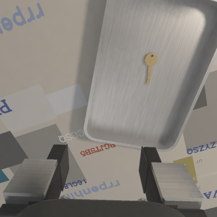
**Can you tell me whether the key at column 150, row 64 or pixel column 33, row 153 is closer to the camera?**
the key at column 150, row 64

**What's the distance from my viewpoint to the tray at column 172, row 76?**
310 mm

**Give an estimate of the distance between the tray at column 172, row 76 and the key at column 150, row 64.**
48 mm

